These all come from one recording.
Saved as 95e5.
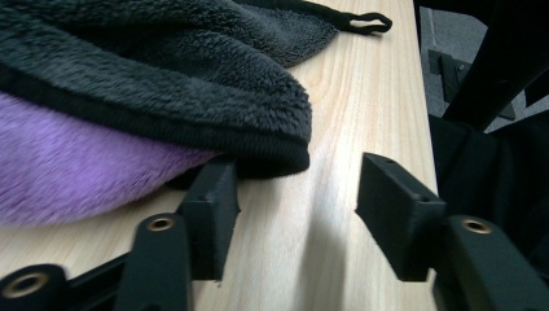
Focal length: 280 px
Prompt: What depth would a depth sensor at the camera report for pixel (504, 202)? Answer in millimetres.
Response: Approximately 224 mm.

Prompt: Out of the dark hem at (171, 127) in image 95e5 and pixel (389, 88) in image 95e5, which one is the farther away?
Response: Pixel (389, 88) in image 95e5.

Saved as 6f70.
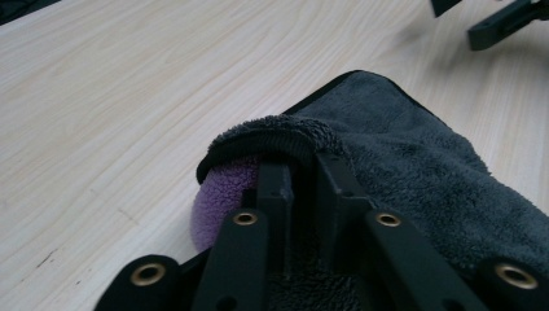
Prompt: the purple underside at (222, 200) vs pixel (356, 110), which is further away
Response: Pixel (356, 110).

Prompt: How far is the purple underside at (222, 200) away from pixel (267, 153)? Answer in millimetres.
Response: Approximately 27 mm.

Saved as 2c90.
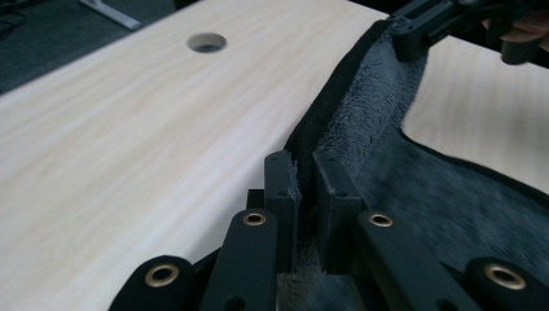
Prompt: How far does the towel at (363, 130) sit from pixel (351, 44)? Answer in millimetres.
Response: Approximately 267 mm.

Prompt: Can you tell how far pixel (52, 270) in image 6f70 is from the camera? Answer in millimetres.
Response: Approximately 159 mm.

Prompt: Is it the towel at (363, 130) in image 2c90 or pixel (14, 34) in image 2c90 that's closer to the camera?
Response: The towel at (363, 130) in image 2c90.

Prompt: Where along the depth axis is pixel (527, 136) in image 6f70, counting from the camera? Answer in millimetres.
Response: Approximately 231 mm.

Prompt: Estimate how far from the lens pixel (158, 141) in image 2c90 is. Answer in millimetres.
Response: Approximately 254 mm.

